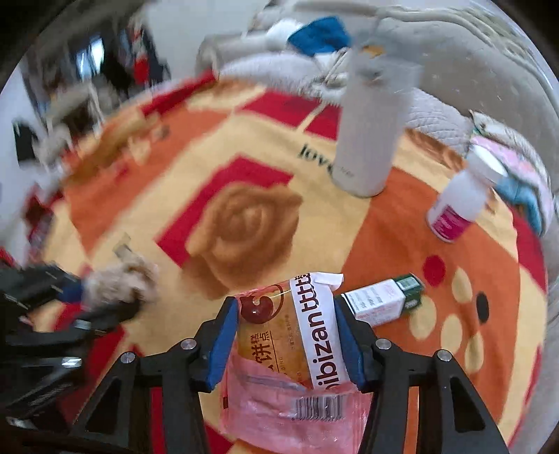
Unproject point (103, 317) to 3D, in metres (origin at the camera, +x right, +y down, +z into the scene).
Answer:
(-0.110, 0.043, 0.094)

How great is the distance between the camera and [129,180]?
24.8 centimetres

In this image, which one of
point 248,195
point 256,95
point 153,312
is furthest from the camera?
point 256,95

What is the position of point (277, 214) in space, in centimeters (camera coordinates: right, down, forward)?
(-0.4, -3.2, 20.7)

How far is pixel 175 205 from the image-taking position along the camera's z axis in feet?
0.72

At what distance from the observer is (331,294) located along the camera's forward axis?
11.0 cm

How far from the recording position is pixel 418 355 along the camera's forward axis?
6.5 centimetres

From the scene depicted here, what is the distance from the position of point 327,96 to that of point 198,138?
2.523 ft

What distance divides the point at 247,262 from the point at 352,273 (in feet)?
0.29

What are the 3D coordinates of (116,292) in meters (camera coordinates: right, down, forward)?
(-0.104, 0.028, 0.105)

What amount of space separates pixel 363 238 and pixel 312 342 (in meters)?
0.12

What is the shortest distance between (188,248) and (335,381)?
0.17 meters

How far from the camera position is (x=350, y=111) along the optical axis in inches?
6.10

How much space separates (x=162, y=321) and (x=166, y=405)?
0.440 ft

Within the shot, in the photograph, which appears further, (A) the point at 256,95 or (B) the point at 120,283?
(A) the point at 256,95

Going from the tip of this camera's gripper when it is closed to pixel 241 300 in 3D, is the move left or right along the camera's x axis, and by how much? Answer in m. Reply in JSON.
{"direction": "left", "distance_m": 0.025}

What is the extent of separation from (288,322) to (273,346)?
0.57 inches

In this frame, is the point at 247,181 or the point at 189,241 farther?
the point at 247,181

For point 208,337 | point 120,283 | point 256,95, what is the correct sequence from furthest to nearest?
point 256,95 > point 120,283 > point 208,337

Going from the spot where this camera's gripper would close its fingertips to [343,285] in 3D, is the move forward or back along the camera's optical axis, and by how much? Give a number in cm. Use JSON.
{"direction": "forward", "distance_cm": 4.0}

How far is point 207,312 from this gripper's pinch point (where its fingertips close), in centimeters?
7.2

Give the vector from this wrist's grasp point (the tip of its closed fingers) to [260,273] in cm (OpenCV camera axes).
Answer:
(-1.9, -1.5, 4.9)

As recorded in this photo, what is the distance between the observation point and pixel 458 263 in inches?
6.72

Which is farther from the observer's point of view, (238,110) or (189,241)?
(238,110)

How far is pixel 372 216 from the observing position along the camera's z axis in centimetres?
20.2

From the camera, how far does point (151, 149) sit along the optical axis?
0.892 ft

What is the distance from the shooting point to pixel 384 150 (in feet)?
0.56
